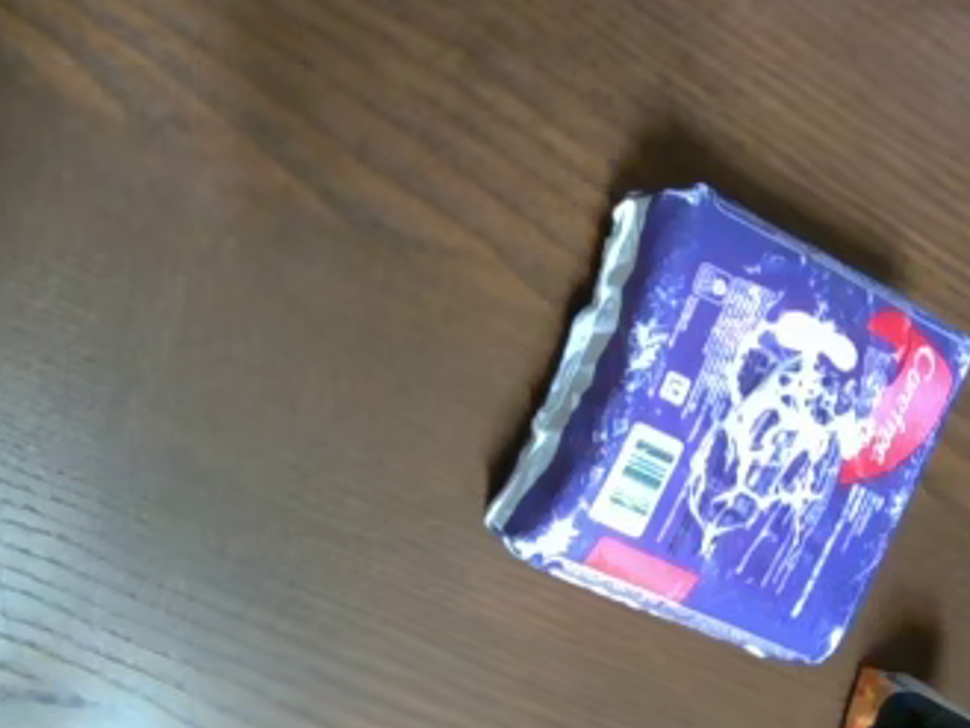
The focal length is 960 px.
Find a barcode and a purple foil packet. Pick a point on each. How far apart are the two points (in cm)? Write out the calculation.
Barcode: pixel (635, 484), depth ≈ 29.6 cm
Purple foil packet: pixel (759, 378), depth ≈ 30.0 cm
Difference in the image plane ≈ 5.2 cm
Depth difference = 30.0 - 29.6 = 0.4 cm
Distance = √(difference in the image plane² + depth difference²) = √(5.2² + 0.4²) = 5.2 cm
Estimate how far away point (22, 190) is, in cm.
29.6
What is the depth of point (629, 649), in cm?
36.7
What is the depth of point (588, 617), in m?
0.361
